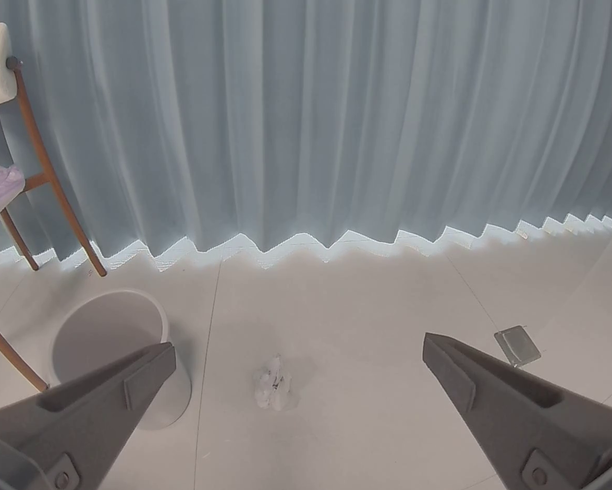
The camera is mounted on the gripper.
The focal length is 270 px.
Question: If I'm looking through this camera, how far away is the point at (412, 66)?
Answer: 58.2 centimeters

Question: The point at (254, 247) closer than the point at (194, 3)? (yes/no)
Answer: no

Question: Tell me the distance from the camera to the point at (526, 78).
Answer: 59.5 centimeters

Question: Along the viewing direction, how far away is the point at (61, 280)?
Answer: 75.3 centimeters

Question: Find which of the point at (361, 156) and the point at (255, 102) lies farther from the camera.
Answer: the point at (361, 156)

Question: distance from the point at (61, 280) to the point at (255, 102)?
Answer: 90.6 centimeters

